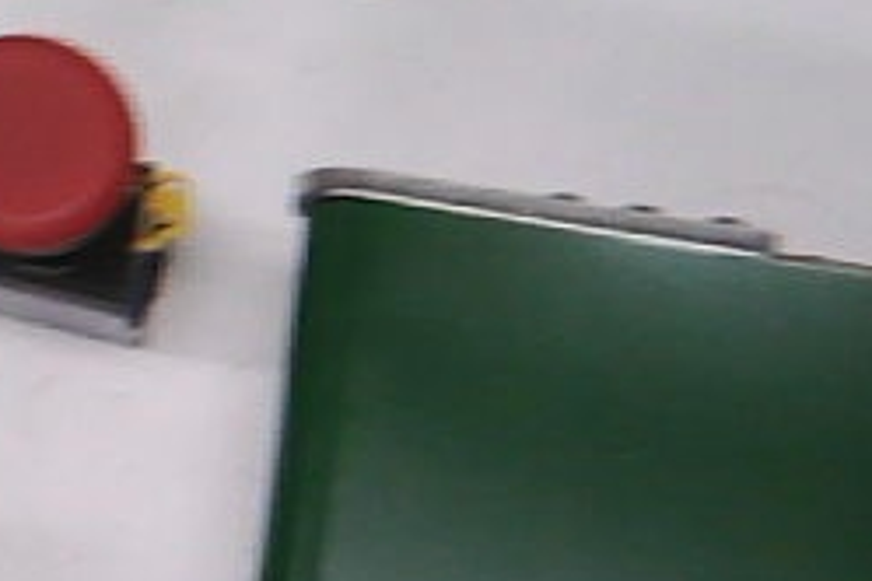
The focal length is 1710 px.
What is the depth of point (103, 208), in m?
0.28
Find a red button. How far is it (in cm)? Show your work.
Pixel: (26, 138)
Endpoints: (24, 36), (24, 250)
Size in the image = 250 − 36 = 214 px
Physical size ≈ 3.8 cm
Depth = focal length × physical size / size in the image = 1710 × 3.8 / 214 = 30.4 cm
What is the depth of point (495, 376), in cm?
28.1
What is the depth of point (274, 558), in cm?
27.5
